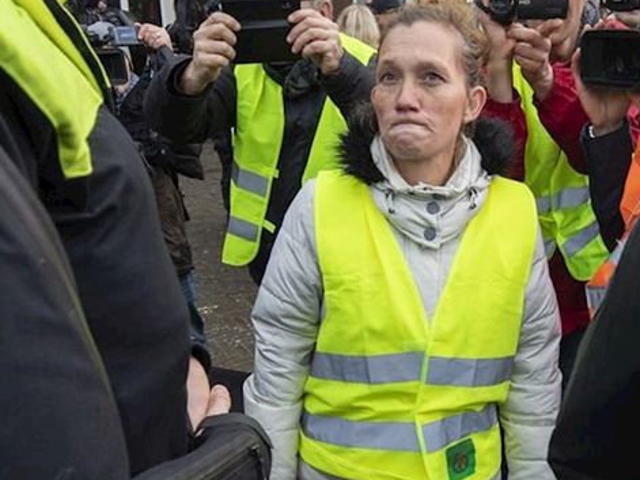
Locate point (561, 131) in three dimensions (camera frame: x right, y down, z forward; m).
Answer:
(0.81, -0.36, 2.12)

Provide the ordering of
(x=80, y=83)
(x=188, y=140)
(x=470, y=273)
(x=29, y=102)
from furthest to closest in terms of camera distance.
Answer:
1. (x=188, y=140)
2. (x=470, y=273)
3. (x=80, y=83)
4. (x=29, y=102)

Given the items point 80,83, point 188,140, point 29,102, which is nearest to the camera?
point 29,102

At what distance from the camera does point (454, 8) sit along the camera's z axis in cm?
191

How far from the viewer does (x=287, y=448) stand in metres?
1.76

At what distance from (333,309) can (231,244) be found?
1.13 metres

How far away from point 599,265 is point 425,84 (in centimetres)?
90

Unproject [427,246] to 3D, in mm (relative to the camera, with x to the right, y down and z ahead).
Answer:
(272, 16, 1622)

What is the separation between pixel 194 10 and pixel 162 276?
8.74 metres

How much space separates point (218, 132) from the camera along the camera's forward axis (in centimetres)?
275

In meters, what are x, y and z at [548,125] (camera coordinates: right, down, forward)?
(0.78, -0.39, 2.16)

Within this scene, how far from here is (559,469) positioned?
3.42 ft

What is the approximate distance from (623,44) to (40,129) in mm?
1428

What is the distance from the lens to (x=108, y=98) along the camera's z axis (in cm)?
107

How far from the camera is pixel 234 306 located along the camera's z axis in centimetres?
444

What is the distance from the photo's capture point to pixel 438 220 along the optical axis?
1.63 m

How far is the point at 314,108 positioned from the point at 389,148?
0.85m

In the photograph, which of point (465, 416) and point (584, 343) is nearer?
point (584, 343)

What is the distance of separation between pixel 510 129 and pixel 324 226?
0.63 m

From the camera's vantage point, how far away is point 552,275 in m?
2.28

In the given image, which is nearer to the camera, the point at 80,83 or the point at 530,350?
the point at 80,83

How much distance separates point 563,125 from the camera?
2.12 meters
